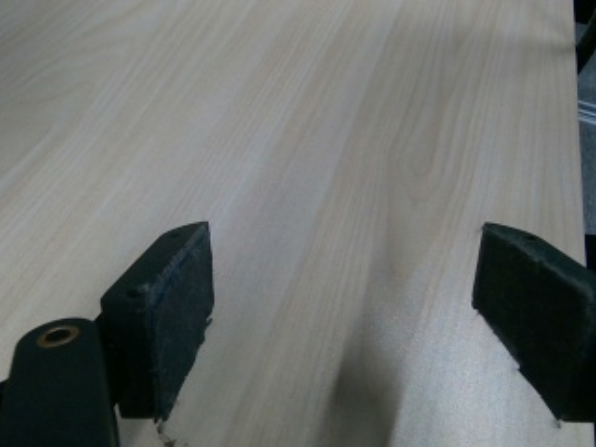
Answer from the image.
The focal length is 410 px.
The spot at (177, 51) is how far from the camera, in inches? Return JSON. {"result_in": 8}
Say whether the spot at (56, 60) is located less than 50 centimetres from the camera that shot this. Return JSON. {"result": true}
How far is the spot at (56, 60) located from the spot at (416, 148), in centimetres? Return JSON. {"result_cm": 18}
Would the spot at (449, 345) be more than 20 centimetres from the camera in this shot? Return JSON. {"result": false}
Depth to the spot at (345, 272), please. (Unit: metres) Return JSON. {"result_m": 0.15}
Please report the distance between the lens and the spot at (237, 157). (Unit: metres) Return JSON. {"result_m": 0.18}
